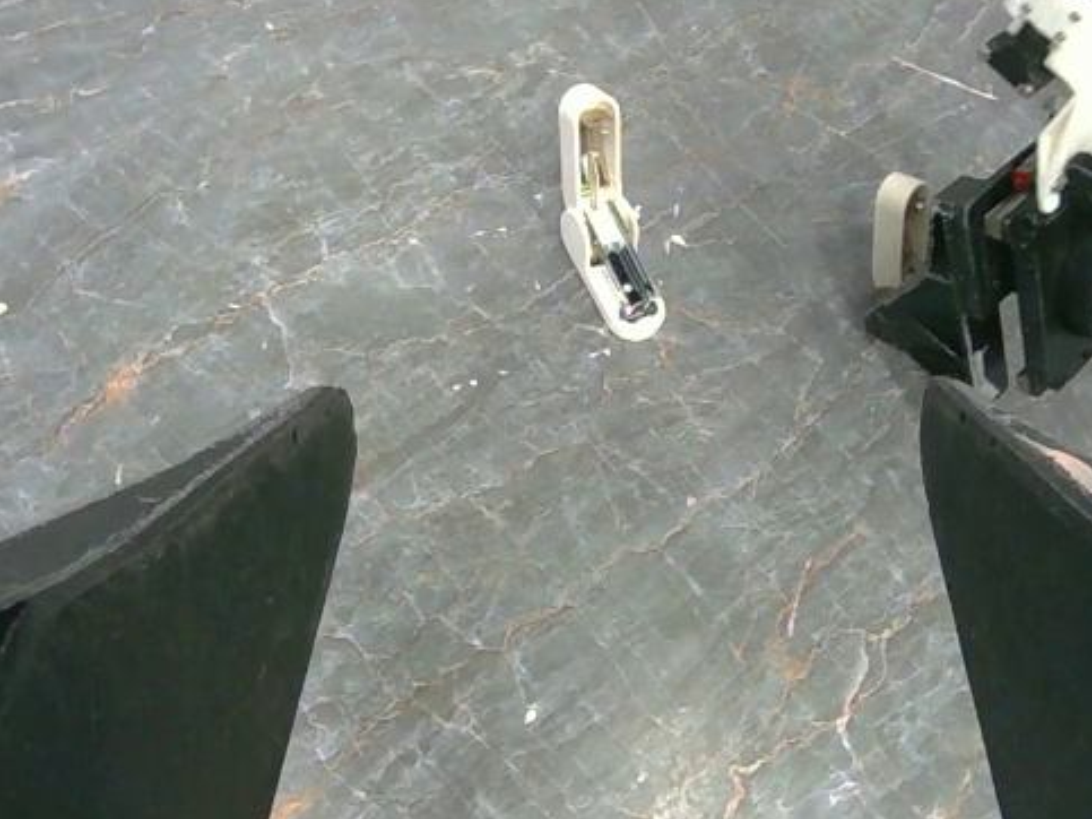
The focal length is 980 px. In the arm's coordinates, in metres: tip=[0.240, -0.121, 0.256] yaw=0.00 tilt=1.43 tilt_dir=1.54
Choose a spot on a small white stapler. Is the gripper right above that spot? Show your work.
Small white stapler: pixel (600, 218)
Where the gripper would land: (477, 676)
Offset right in the image ≈ 0.036 m
Offset up in the image ≈ 0.189 m
Image right, in the arm's axes = (cos(yaw), sin(yaw)) = (cos(0.00), sin(0.00)) = (1.000, 0.000)
Image up, in the arm's axes = (-sin(yaw), cos(yaw)) = (0.000, 1.000)
Move = offset right × image right + offset up × image up = 0.036 × (1.000, 0.000) + 0.189 × (0.000, 1.000) = (0.036, 0.189) m
Target = tip + move = (0.240, -0.121) + (0.036, 0.189) = (0.276, 0.068) m
Distance to move = √(0.036² + 0.189²) = 0.192 m
Lined up (within 0.02 m)? 0.192 ≥ 0.02, so no
